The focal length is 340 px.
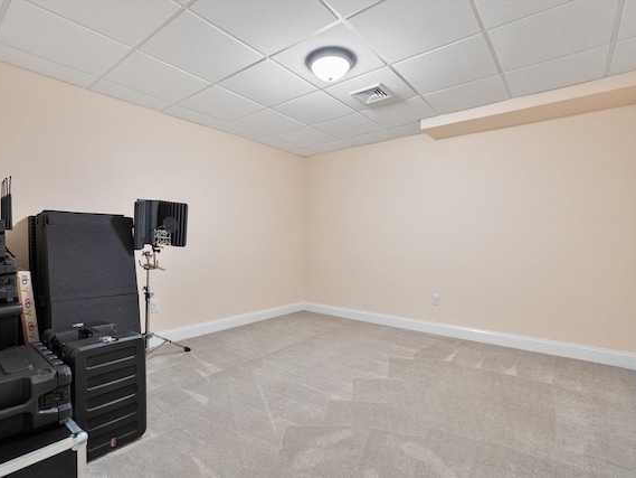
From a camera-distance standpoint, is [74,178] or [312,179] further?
[312,179]

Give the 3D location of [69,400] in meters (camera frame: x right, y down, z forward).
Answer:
(-1.10, 0.71, 1.47)

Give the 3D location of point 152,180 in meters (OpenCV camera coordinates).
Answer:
(-1.73, -0.61, 3.52)

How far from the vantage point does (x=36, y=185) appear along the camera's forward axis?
9.01 ft

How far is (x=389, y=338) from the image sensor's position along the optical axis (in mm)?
3989

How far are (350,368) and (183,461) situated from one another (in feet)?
5.30

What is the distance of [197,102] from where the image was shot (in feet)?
10.8

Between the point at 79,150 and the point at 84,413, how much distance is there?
2324 mm

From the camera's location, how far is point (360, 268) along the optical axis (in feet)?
16.1

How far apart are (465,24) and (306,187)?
3592 mm

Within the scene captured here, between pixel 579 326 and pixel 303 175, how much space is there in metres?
3.95

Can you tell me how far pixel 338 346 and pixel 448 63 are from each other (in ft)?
9.15

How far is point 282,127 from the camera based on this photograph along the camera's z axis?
4.02 metres

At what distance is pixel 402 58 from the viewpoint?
256cm

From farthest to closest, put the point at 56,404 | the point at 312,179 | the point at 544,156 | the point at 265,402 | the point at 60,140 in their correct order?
the point at 312,179, the point at 544,156, the point at 60,140, the point at 265,402, the point at 56,404

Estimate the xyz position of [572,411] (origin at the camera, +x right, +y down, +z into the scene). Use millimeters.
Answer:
(1696, 1149, 2347)

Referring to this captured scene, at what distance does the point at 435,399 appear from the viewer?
2494 millimetres

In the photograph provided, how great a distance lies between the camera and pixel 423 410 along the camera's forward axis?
2327 millimetres

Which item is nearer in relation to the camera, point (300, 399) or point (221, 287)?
point (300, 399)

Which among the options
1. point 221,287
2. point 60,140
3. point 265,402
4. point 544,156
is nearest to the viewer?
point 265,402

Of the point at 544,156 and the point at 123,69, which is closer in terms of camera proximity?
the point at 123,69

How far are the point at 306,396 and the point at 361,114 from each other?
2796 mm

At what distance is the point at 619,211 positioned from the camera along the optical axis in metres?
3.21
